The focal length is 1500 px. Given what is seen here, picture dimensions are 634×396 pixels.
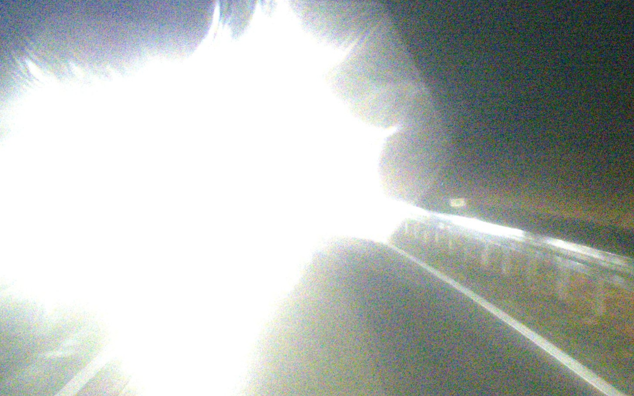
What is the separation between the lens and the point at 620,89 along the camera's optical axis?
108 feet

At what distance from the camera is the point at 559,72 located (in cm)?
4073

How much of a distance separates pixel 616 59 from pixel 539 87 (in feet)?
36.0

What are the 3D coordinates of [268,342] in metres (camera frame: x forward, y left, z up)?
(13.05, 0.42, -1.24)

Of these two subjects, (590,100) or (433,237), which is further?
(590,100)

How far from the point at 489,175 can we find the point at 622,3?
10028 mm

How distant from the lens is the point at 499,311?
1606 centimetres

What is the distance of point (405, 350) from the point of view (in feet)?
40.6

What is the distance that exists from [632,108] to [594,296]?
14.4 metres

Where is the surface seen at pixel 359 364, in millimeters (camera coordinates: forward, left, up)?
(11700, -331, -1292)

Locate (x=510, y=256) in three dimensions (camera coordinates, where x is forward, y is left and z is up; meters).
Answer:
(23.80, -3.08, -0.93)

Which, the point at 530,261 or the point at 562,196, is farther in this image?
the point at 562,196

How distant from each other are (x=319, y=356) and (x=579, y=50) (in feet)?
79.2

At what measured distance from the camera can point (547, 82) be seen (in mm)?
40545

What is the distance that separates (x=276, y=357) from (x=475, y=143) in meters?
40.0

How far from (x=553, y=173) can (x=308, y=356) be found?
60.0 feet

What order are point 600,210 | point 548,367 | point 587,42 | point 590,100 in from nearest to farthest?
1. point 548,367
2. point 600,210
3. point 590,100
4. point 587,42

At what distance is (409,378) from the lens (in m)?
10.8

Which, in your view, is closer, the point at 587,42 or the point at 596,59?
the point at 596,59

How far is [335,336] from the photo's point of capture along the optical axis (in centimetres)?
1370

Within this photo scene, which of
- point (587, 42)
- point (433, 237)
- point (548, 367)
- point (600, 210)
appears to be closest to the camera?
point (548, 367)

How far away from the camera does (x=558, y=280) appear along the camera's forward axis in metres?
18.4

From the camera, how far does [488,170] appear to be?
41024mm
